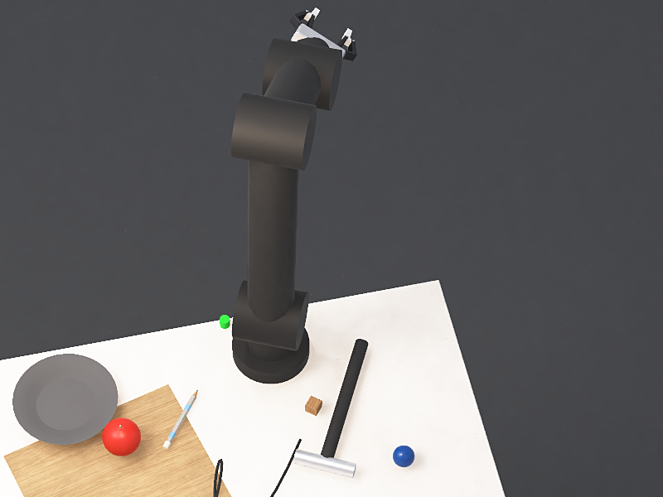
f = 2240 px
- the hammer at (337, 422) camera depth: 13.2 ft
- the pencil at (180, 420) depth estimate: 13.3 ft
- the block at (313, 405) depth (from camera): 13.3 ft
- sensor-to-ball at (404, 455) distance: 13.1 ft
